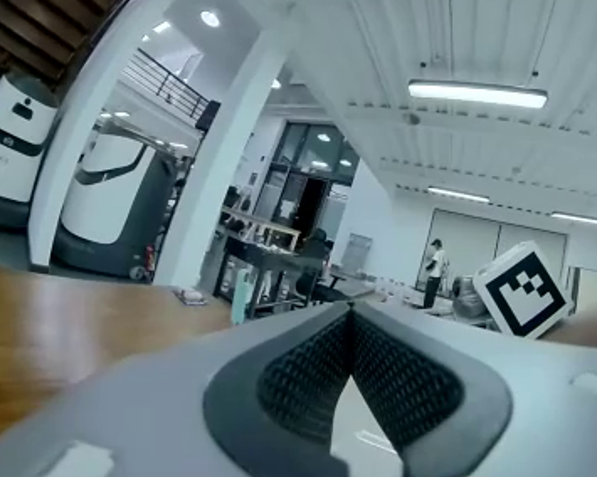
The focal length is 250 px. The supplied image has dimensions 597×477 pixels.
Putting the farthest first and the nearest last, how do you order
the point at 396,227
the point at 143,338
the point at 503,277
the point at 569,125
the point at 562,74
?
the point at 396,227, the point at 569,125, the point at 562,74, the point at 143,338, the point at 503,277

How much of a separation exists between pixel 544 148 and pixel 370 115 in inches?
87.54

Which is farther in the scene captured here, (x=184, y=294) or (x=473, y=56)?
(x=473, y=56)

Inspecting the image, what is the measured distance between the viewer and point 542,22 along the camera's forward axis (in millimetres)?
761

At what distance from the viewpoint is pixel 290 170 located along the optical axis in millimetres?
5208

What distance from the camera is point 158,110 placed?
565.3 cm

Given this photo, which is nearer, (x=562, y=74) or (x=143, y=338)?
(x=143, y=338)

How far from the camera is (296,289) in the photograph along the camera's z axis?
121.06 inches

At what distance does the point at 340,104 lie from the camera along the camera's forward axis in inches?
105.43

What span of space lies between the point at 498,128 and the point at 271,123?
454.2 centimetres

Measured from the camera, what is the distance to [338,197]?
4996mm

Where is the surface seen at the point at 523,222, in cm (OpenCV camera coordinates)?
(416.3, -8.6, 364.6)

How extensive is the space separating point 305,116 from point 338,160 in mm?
1148

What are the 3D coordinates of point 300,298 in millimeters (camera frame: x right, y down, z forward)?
(11, 667, 2885)

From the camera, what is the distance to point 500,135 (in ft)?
6.480

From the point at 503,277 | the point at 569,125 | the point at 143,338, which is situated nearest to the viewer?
the point at 503,277

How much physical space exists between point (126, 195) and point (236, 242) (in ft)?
2.993

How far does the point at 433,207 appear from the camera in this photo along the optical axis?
4.487 m

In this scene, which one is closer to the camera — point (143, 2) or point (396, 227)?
point (143, 2)

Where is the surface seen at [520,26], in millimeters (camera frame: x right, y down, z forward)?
(1451, -1353, 882)

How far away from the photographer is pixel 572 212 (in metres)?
2.789

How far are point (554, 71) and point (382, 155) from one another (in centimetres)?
307.0

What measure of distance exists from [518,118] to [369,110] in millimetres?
1742
